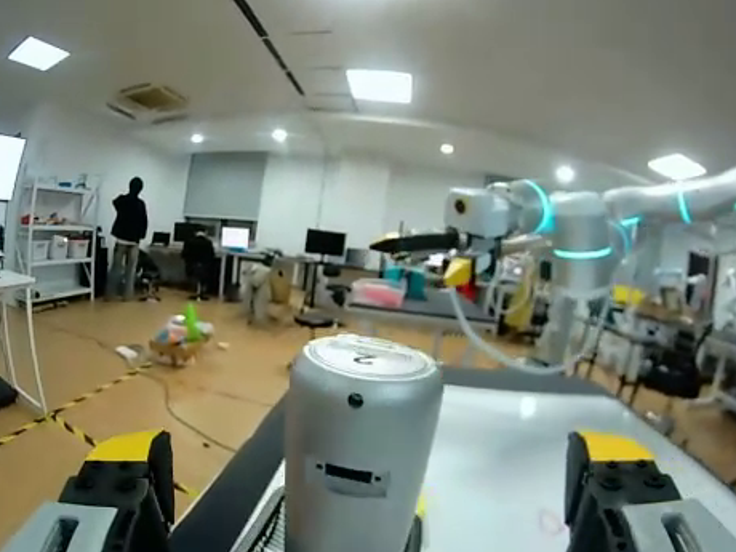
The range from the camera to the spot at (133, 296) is 4.07 m.
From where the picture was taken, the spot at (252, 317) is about 3.74 m away.
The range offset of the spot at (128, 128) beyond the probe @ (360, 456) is 3.71 m.
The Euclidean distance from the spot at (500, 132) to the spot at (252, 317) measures 3.62 m.
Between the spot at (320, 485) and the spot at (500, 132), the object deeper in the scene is the spot at (500, 132).
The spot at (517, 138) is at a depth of 3.59 m.
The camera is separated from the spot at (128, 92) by 2.77 m.
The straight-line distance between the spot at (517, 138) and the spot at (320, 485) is 4.32 m.
